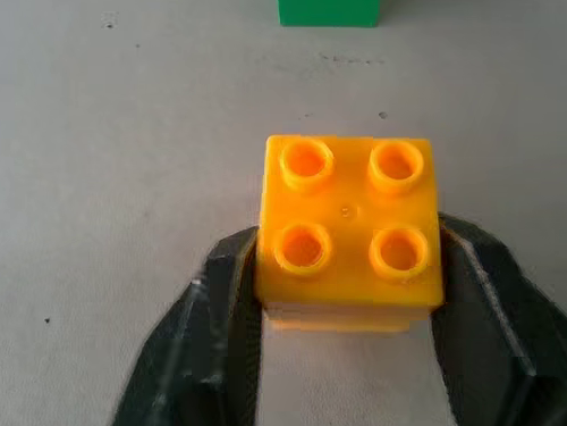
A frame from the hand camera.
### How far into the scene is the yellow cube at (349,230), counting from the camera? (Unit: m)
Approximately 0.085 m

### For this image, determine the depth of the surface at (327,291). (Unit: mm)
Approximately 78 mm

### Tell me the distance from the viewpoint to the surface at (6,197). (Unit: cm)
Approximately 13.7 cm

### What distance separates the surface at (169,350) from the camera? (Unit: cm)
Approximately 6.5 cm

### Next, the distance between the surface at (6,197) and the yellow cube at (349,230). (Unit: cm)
Approximately 10.9 cm

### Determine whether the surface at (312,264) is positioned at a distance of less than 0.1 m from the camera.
Yes

